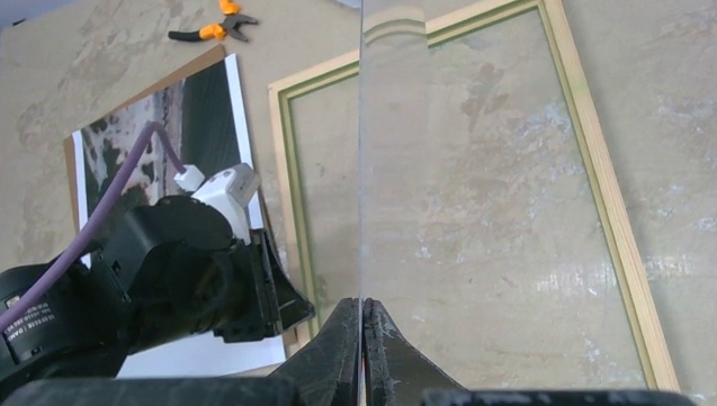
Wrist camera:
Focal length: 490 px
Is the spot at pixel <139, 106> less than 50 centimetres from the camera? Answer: No.
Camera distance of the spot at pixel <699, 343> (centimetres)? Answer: Approx. 38.9 centimetres.
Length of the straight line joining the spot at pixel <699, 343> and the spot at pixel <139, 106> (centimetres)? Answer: Approx. 71.3 centimetres.
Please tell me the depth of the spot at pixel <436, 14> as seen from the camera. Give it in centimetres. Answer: Approx. 54.9 centimetres.
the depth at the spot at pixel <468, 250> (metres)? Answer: Approx. 0.480 metres.
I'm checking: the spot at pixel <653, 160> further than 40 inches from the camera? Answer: No.
